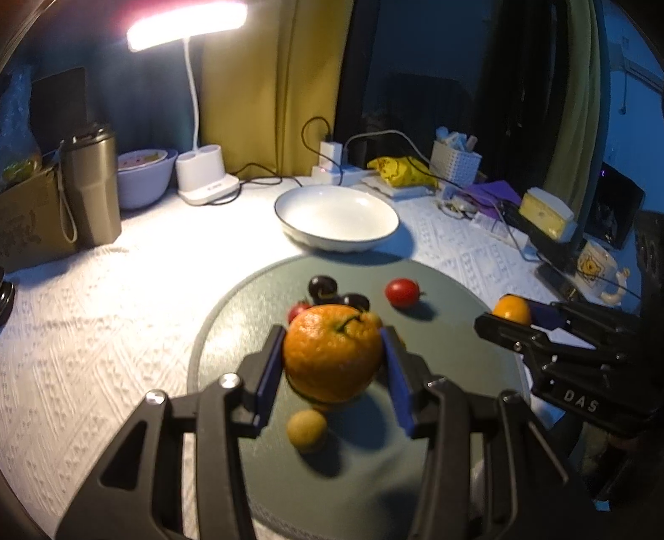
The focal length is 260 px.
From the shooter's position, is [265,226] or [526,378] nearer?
[526,378]

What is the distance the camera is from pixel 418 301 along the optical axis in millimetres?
264

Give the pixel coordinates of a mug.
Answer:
(597, 267)

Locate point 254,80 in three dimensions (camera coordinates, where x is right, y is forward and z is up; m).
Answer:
(-0.134, 0.344, 0.329)

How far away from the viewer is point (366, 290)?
270 mm

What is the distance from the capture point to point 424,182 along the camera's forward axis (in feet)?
1.697

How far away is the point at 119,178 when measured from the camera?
0.265m

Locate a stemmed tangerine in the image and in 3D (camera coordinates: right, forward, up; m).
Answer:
[334,353], at (0.001, 0.091, -0.031)

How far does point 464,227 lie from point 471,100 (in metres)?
0.622

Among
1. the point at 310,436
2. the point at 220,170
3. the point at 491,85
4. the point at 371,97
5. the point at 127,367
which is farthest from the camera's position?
the point at 491,85

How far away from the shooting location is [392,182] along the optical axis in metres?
0.479

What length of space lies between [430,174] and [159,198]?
546 millimetres

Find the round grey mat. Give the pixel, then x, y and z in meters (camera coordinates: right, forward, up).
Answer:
[452,317], at (0.127, 0.250, -0.051)

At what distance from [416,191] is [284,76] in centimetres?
35.5

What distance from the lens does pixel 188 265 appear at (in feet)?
0.861

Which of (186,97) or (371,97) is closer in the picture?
(186,97)

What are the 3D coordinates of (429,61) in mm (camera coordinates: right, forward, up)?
(275, 512, 588)

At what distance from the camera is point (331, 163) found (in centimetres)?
49.2

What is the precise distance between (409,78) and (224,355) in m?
0.735

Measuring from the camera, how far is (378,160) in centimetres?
49.7
